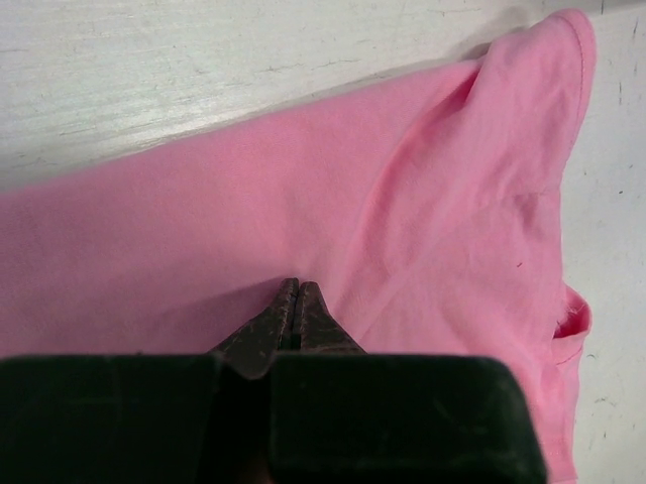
1. What's the distance to the spot at pixel (x=281, y=40) from the camera position? Reply in plain English.
It's 14.5cm away.
2. How much more distant than the spot at pixel (x=29, y=339) is the spot at pixel (x=255, y=25)? Reply in plain English.
Approximately 2.6cm.
3. how far between the spot at pixel (x=203, y=336) and the spot at pixel (x=279, y=325)
Reply in plain English.
5.1cm or so.
4. Estimate how far the spot at pixel (x=255, y=25) lies from the spot at pixel (x=591, y=74) in the physical scene. Reply in plain English.
roughly 15.7cm
5. Tell me whether the spot at pixel (x=591, y=74) is closer to the camera than the spot at pixel (x=203, y=336). Reply YES or NO.
NO
6. Distance from camera to the spot at pixel (x=279, y=325): does it exceed 5.9cm? Reply YES or NO.
YES
7. So is the spot at pixel (x=254, y=284) further from the camera than 30cm, would you say? Reply YES or NO.
NO
